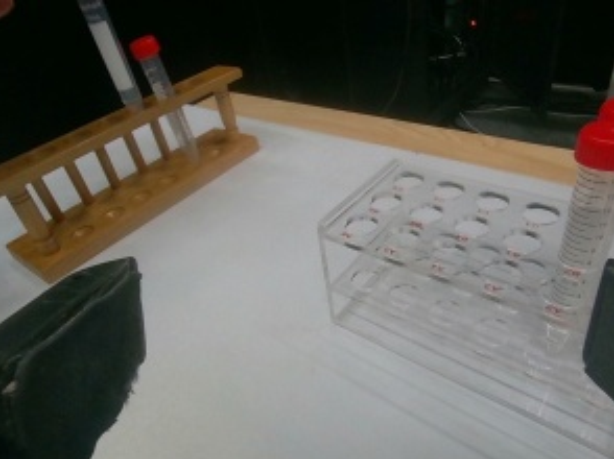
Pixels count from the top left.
How long is the wooden tube rack, as best you can tell?
a) 22 cm
b) 34 cm
a)
Would the wooden tube rack make it through a 5 cm-wide passage?
a) Yes
b) No
b)
Quick one: depth of the wooden tube rack?
a) 37 cm
b) 22 cm
c) 102 cm
d) 61 cm
a)
